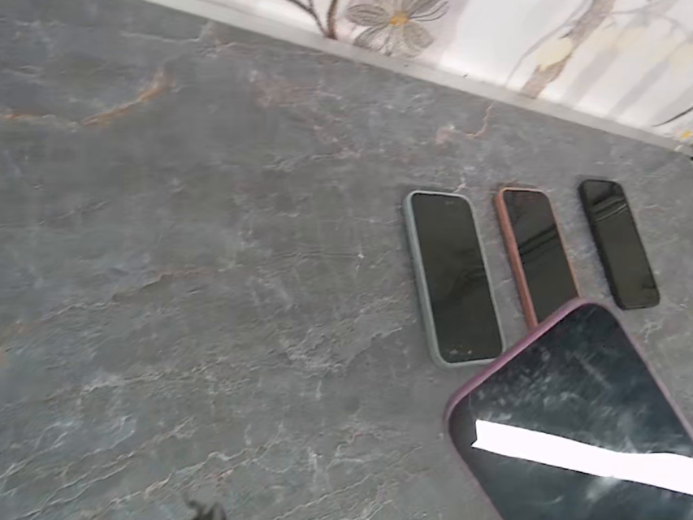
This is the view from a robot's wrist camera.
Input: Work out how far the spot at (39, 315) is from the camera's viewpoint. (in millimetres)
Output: It's roughly 347 millimetres from the lens.
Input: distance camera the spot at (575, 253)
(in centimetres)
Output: It's about 56.6 centimetres away.
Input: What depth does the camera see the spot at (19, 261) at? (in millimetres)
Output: Around 354 millimetres.
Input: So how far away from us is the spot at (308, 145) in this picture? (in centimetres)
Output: It's about 47.1 centimetres away.
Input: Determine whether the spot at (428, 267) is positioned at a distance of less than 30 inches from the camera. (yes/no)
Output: yes
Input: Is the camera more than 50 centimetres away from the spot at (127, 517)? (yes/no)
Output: no
